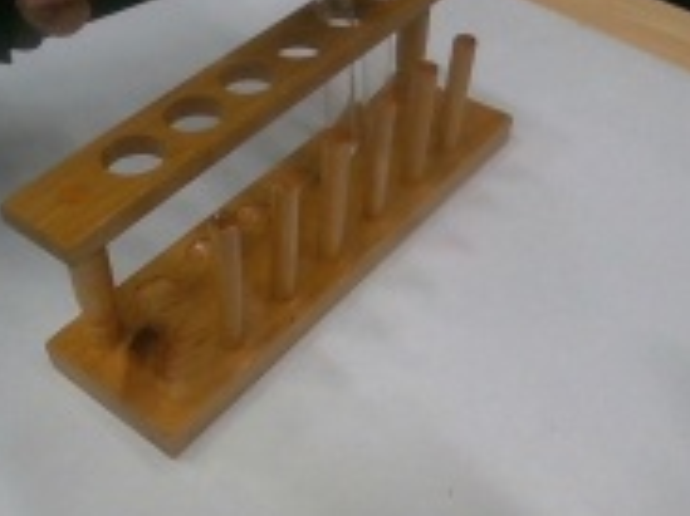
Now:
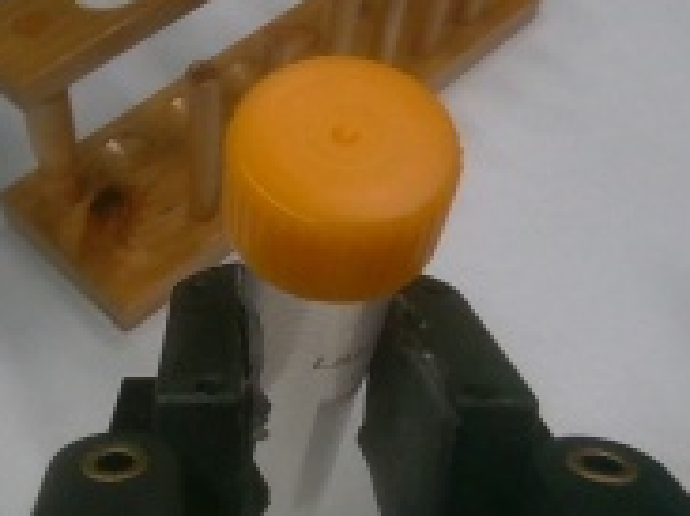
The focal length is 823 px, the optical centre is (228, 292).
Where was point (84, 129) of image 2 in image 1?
[120, 277]
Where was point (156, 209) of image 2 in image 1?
[189, 342]
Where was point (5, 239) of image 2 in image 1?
[53, 383]
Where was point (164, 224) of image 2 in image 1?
[197, 355]
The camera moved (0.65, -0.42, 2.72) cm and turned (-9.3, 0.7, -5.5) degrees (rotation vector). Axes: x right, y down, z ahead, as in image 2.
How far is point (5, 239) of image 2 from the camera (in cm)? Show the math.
Match in image 1: (53, 383)
Lens distortion: small
Corrected for the turn = (53, 383) rotated by (9.3, -0.7, 5.5) degrees = (42, 232)
Parallax in x = 42 - 5 = 37 px
Pixels from centre = 42 - 228 = -186 px
Depth = (focal length * move right - pixels from centre * move ahead) / parallax = (823 * 0.65 - (-186) * 2.72) / 37 = (534.95 - (-505.92)) / 37 = 1040.87 / 37 = 28.1 cm
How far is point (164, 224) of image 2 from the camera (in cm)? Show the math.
Match in image 1: (197, 355)
Lens distortion: small
Corrected for the turn = (197, 355) rotated by (9.3, -0.7, 5.5) degrees = (187, 218)
Parallax in x = 187 - 164 = 23 px
Pixels from centre = 187 - 228 = -41 px
Depth = (focal length * move right - pixels from centre * move ahead) / parallax = (823 * 0.65 - (-41) * 2.72) / 23 = (534.95 - (-111.52)) / 23 = 646.47 / 23 = 28.1 cm
